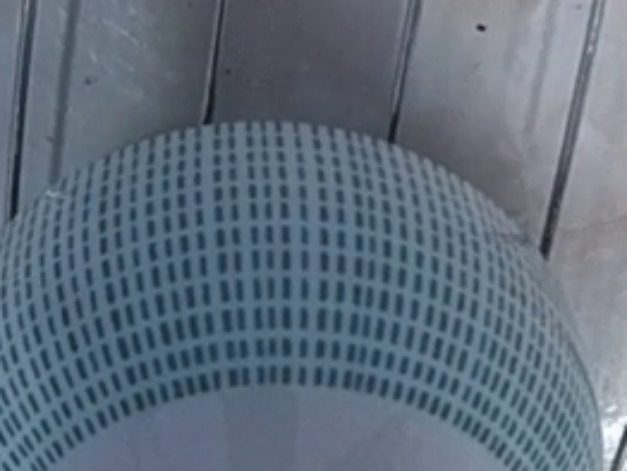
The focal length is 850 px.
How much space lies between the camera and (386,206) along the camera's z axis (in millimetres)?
108

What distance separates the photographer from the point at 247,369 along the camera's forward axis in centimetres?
8.9

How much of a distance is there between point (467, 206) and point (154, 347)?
0.049m

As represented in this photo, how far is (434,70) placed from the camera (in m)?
0.158

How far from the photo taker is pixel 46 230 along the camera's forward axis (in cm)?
10.7

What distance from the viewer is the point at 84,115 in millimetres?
156

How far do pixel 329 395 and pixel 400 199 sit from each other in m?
0.032

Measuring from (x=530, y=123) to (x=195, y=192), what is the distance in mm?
82

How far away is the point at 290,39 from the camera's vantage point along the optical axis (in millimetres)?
155

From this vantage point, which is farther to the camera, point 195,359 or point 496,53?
point 496,53

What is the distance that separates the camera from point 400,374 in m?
0.091

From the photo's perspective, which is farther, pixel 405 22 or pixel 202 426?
pixel 405 22

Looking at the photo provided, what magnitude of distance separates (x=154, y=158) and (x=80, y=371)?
34 millimetres

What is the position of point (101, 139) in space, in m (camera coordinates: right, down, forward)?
(-0.040, -0.018, 0.158)

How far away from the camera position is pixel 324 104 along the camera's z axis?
0.158 meters

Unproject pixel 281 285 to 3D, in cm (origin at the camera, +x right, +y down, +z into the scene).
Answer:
(-0.4, 0.6, 9.5)

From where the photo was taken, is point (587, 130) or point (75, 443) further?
point (587, 130)

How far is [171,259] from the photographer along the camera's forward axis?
0.098m

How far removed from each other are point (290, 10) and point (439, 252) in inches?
2.69

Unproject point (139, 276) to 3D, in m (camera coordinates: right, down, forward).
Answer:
(-0.020, 0.005, 0.097)

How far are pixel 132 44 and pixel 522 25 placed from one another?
7.4 cm
